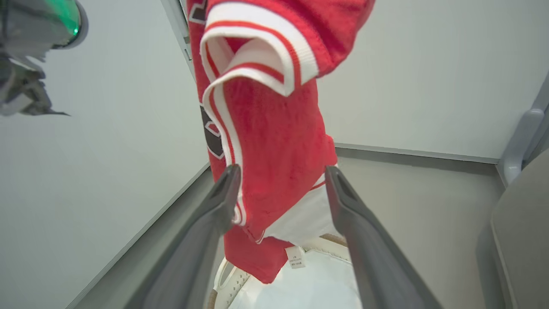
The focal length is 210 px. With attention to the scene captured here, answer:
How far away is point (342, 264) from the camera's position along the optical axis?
41.6 centimetres

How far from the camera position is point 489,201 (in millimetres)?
550

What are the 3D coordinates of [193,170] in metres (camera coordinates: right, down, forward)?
(-0.299, 0.064, 0.778)

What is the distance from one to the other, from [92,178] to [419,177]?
0.920 meters

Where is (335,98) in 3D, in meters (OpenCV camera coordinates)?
(0.194, -0.173, 0.666)

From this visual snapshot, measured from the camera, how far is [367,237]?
69 mm

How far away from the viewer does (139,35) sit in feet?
1.798

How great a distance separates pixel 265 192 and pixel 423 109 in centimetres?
60.0

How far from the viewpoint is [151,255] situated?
0.633 m

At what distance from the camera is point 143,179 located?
0.616m

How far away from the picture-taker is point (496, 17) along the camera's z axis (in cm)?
40.8

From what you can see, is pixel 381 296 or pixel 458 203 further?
pixel 458 203

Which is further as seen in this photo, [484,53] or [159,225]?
[159,225]

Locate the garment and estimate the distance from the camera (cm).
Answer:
(274, 128), 15.2 cm

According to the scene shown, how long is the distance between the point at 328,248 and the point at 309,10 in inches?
16.77

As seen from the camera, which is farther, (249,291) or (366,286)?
(249,291)

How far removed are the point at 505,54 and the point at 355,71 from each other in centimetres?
32.1

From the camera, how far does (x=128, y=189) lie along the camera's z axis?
0.581 m
